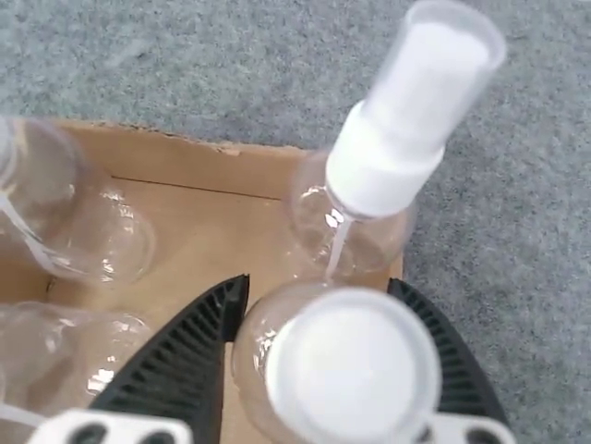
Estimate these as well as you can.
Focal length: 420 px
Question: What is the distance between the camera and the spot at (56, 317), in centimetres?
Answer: 21.1 cm.

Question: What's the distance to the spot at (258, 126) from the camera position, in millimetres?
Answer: 275 mm.

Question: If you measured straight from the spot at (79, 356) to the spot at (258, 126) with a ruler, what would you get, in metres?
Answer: 0.168 m.

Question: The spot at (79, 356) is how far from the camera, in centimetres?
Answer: 20.9 cm.

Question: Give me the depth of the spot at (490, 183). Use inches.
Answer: 10.5 in.

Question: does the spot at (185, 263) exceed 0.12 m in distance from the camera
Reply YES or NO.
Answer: YES.

